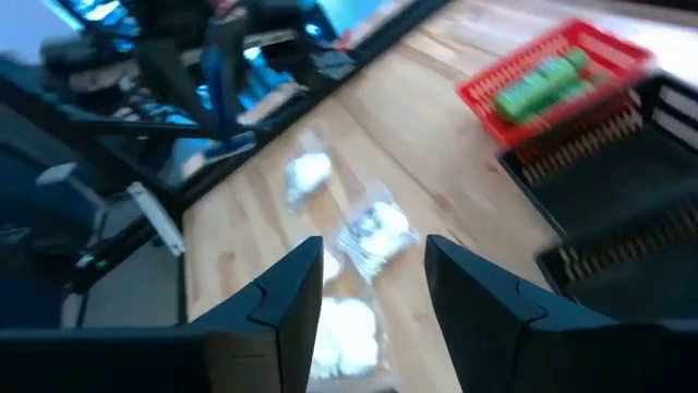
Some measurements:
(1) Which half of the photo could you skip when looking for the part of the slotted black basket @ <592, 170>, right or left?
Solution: Left
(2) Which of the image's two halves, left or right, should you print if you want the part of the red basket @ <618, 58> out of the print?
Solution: Left
